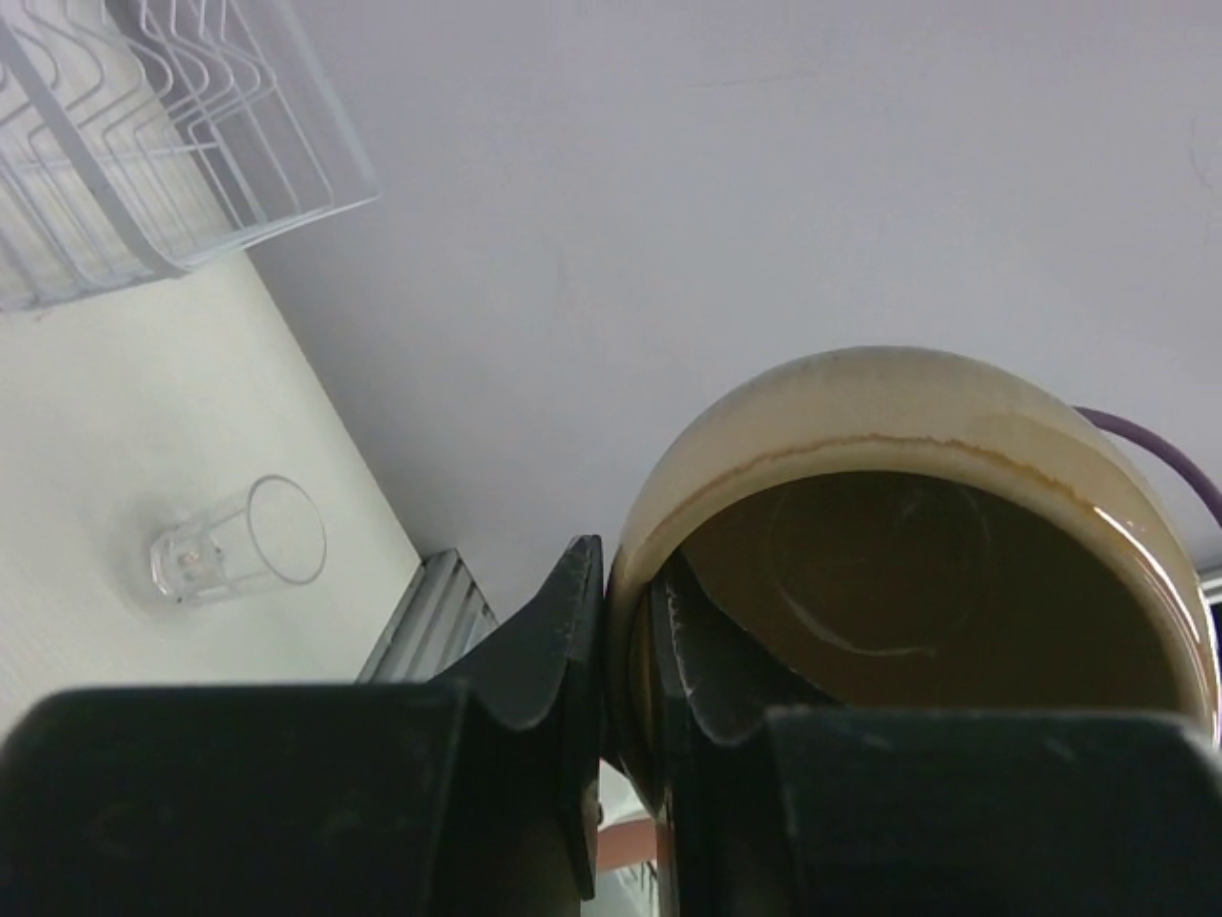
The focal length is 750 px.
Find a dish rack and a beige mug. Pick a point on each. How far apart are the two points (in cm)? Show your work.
Dish rack: at (176, 132), depth ≈ 55.5 cm
Beige mug: at (913, 524), depth ≈ 15.8 cm
Difference in the image plane ≈ 47.4 cm
Depth difference = 55.5 - 15.8 = 39.7 cm
Total distance = sqrt(difference in the image plane^2 + depth difference^2) = sqrt(47.4^2 + 39.7^2) = 61.8 cm
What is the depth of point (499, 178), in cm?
61.6
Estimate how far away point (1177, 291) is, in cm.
63.0
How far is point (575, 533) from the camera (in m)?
0.753
